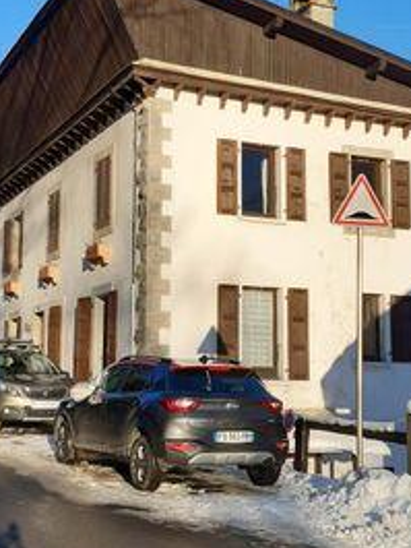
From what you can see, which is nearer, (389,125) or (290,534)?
(290,534)

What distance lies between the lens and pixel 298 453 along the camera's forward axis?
13.7m

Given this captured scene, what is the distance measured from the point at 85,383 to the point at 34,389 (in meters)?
4.34

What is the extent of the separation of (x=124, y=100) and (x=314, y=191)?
16.6ft

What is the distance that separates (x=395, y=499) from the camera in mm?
9561

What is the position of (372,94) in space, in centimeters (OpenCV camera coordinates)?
(428, -461, 2382)

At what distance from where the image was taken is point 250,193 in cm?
2232

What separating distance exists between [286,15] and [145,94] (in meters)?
4.12

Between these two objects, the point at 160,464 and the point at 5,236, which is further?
the point at 5,236

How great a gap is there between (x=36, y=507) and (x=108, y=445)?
2653mm

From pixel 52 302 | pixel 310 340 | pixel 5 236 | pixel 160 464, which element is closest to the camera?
pixel 160 464

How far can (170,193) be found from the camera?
20776 mm

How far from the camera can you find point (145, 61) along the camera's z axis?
20.5 m

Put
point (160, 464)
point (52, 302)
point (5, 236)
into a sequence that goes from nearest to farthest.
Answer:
point (160, 464), point (52, 302), point (5, 236)

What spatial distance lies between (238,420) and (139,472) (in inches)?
54.2

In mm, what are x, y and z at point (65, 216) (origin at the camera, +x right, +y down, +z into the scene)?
(-3887, -1614, 25970)

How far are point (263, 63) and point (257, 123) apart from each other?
156 cm

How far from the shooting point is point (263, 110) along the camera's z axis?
22341 mm

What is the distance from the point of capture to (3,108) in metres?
31.4

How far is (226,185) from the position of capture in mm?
21584

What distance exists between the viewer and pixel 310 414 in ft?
70.2

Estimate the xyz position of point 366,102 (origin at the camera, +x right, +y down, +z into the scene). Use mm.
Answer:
(4045, -4311, 23367)

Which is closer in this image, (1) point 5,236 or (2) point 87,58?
(2) point 87,58
